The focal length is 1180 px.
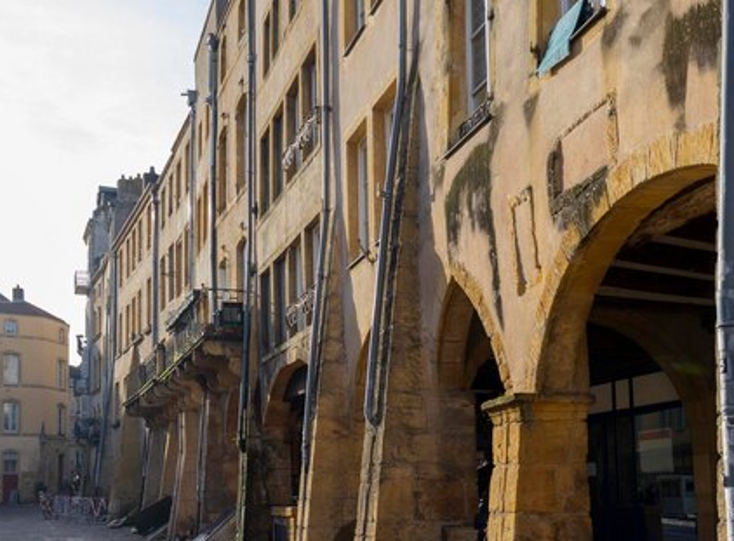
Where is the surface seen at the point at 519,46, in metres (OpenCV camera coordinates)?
(1.26, -1.86, 9.75)

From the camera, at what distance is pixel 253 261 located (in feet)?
70.3

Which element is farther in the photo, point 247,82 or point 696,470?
point 247,82

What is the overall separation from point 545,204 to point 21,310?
63123mm

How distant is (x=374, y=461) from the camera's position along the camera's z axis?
12.0 m

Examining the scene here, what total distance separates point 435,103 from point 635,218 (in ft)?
13.9

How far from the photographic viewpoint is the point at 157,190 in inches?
1418

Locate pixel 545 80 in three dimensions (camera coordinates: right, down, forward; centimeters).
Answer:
(139, -147, 914)

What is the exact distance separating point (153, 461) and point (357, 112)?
22935 millimetres

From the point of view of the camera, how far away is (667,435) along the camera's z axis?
14062mm

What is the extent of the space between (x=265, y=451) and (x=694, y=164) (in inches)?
560

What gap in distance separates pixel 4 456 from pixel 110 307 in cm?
2325

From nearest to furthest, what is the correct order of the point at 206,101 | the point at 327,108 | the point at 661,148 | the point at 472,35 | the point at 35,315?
the point at 661,148, the point at 472,35, the point at 327,108, the point at 206,101, the point at 35,315

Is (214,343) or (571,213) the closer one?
(571,213)

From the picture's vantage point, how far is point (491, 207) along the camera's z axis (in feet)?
33.7

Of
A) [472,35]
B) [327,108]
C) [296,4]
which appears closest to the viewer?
[472,35]

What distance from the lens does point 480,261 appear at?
34.2 ft

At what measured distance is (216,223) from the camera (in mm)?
26026

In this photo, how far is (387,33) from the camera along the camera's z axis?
45.1ft

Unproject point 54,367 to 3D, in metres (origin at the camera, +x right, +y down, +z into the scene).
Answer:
(-18.19, 5.68, 68.94)

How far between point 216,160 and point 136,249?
14.9 m

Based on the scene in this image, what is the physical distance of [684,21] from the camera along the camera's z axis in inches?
277

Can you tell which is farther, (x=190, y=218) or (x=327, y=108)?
(x=190, y=218)
